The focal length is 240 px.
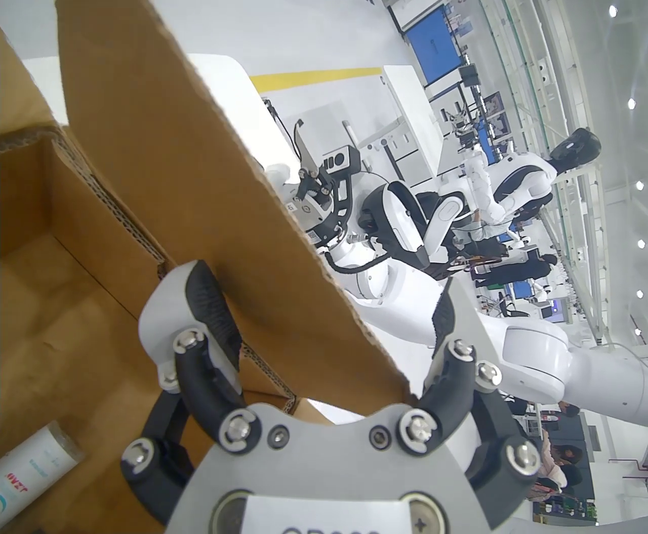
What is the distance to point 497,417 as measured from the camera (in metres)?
0.07

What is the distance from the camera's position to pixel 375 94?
9.431 feet

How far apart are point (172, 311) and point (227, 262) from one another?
0.105 ft

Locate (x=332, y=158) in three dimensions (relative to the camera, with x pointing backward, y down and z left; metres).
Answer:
(-0.355, -0.162, -0.004)

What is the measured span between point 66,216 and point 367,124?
281.4cm

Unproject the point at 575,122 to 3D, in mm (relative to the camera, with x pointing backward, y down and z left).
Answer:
(-4712, -3156, -5313)

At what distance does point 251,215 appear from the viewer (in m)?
0.08

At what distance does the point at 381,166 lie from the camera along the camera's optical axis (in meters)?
2.57

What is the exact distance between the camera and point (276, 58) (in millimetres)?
1591

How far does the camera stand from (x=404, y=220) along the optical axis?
1.75m

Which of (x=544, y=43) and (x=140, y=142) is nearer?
(x=140, y=142)

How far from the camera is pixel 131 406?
222 millimetres

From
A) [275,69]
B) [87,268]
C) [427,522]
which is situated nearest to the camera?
[427,522]

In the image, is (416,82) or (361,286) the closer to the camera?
(361,286)

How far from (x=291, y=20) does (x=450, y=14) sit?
15.291 feet

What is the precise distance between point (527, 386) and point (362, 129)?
2.54m

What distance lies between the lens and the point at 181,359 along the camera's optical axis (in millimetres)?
73
